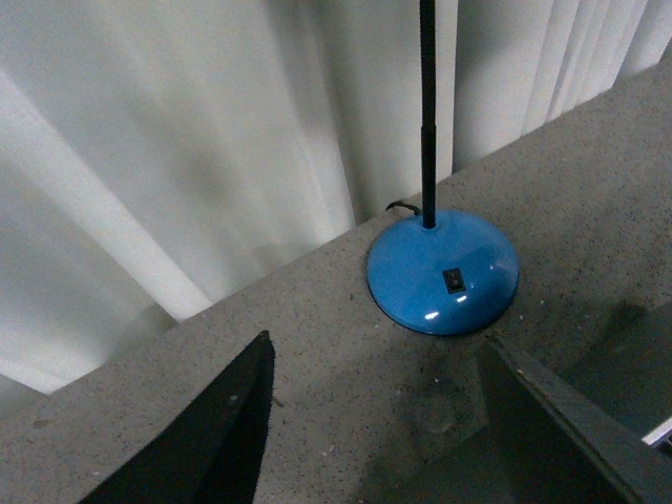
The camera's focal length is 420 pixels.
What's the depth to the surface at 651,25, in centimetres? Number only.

47.9

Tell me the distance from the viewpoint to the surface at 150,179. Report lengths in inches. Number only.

12.3

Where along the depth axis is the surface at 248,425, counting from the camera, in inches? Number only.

3.1

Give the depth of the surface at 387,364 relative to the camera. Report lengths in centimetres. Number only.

35.3

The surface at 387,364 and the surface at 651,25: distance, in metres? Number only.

0.495

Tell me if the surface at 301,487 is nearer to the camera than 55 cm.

Yep

